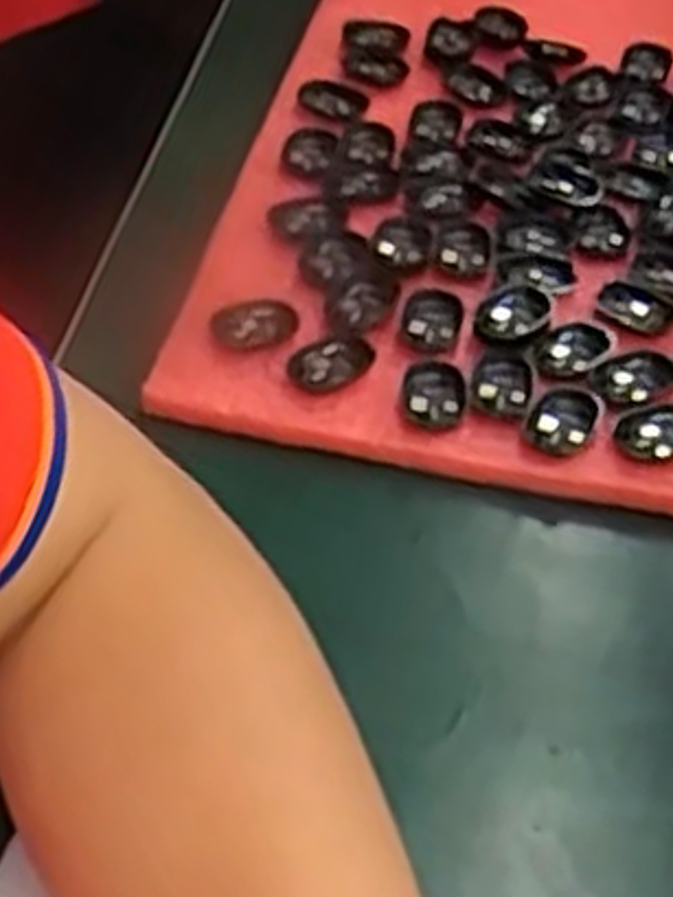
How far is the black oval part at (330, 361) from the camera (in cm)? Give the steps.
Opposite edges: (292, 385), (369, 344)
True span ~ 2.7 cm
Span in pixels = sqrt((369 - 292)**2 + (385 - 344)**2) = 87 px
Focal length ~ 1500 px
Depth = focal length * true span / span in pixels = 1500 * 2.7 / 87 = 46.6 cm
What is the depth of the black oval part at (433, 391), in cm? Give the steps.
Opposite edges: (433, 359), (433, 432)
True span ~ 2.2 cm
Span in pixels = 432 - 359 = 73 px
Depth = focal length * true span / span in pixels = 1500 * 2.2 / 73 = 45.2 cm
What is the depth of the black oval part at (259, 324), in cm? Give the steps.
Opposite edges: (209, 333), (299, 318)
True span ~ 2.9 cm
Span in pixels = sqrt((299 - 209)**2 + (333 - 318)**2) = 91 px
Depth = focal length * true span / span in pixels = 1500 * 2.9 / 91 = 47.8 cm
